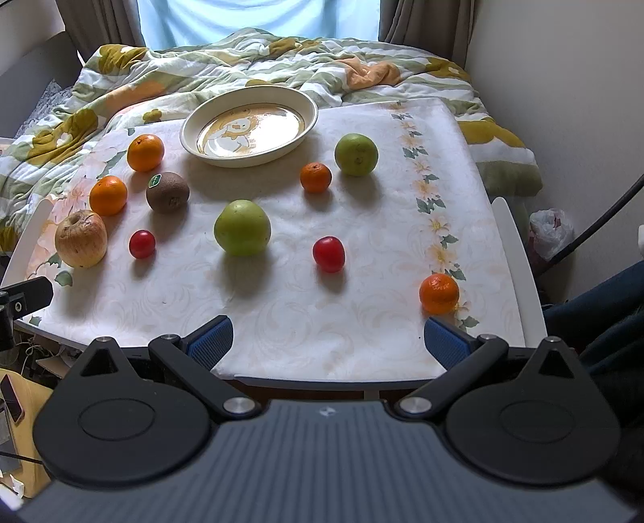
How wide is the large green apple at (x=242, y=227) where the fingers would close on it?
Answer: About 5.3 centimetres.
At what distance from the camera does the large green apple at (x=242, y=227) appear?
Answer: About 26.8 centimetres.
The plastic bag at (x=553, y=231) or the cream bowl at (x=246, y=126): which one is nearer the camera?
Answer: The cream bowl.
